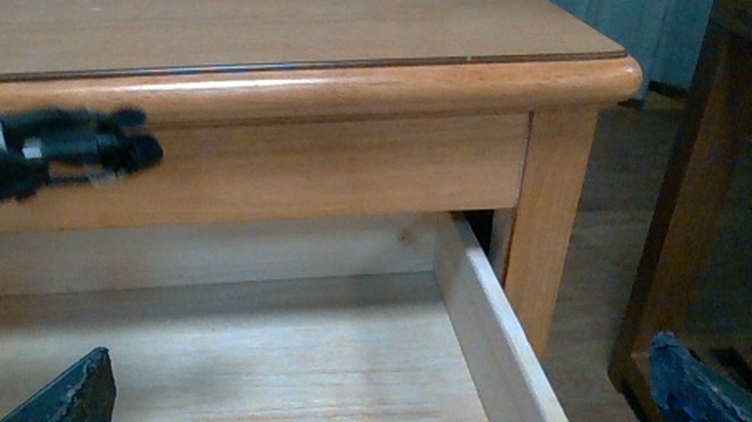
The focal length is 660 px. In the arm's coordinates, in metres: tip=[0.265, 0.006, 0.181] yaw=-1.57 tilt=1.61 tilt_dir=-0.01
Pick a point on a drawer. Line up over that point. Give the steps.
Drawer: pixel (501, 343)
Going straight down, the gripper lands: below the image
Error right in the image ~ 0.086 m
Error up in the image ~ 0.206 m
Image right, in the arm's axes = (cos(yaw), sin(yaw)) = (cos(-1.57), sin(-1.57)) = (0.001, -1.000)
Image up, in the arm's axes = (-sin(yaw), cos(yaw)) = (1.000, 0.001)
Move = error right * image right + error up * image up = 0.086 * (0.001, -1.000) + 0.206 * (1.000, 0.001) = (0.206, -0.086) m
New position = tip + move = (0.265, 0.006) + (0.206, -0.086) = (0.471, -0.080) m
Distance to move = sqrt(0.206**2 + (-0.086)**2) = 0.223 m
Already lined up (within 0.02 m)? 0.223 >= 0.02, so no
